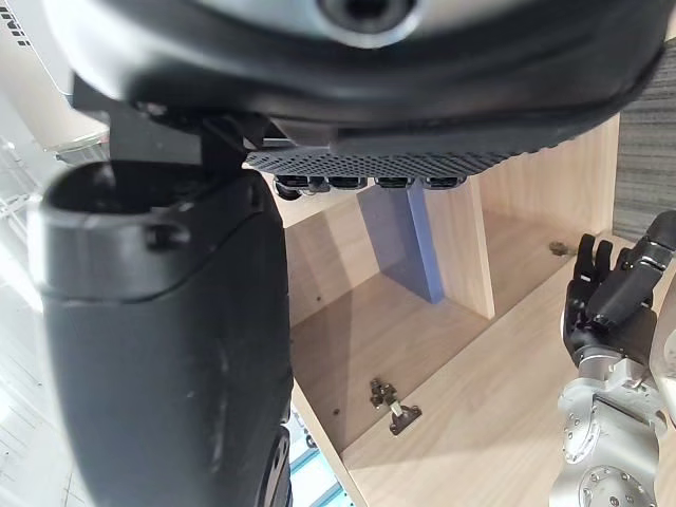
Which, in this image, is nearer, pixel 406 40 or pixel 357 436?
pixel 406 40

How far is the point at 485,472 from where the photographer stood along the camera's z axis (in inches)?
17.97

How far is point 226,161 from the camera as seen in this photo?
0.189ft

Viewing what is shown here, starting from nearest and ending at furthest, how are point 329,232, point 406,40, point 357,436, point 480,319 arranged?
1. point 406,40
2. point 357,436
3. point 480,319
4. point 329,232

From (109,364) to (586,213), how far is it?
3.096 feet

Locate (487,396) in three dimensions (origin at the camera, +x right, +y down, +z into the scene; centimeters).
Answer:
(23.6, 22.6, 53.1)

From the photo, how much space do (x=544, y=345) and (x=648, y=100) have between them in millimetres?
518

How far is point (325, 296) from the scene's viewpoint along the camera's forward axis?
33.36 inches

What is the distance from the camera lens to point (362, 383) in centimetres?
59.5

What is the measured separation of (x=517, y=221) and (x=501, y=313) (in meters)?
0.333

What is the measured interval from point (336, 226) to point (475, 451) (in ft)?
1.754

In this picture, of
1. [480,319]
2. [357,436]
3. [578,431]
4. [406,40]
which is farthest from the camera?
[480,319]

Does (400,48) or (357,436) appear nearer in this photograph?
(400,48)

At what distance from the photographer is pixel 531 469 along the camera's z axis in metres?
0.450

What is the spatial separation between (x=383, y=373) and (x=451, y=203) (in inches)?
13.21

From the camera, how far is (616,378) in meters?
0.252

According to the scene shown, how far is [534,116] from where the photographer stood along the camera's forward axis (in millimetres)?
50

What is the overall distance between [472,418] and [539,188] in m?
0.609

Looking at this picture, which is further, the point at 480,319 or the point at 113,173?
the point at 480,319

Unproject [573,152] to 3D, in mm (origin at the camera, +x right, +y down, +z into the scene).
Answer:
(514, -242, 720)

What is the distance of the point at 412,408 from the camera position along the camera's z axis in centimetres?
53.6

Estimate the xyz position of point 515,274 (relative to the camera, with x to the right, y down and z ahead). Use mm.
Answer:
(382, 32, 715)

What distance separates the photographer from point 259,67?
0.139 ft
